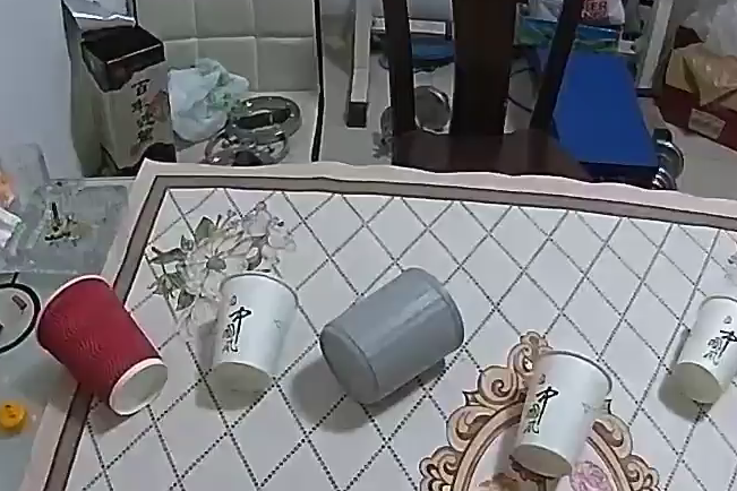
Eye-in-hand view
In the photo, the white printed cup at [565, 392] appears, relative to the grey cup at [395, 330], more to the right.
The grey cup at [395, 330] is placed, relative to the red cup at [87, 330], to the right in this shot.
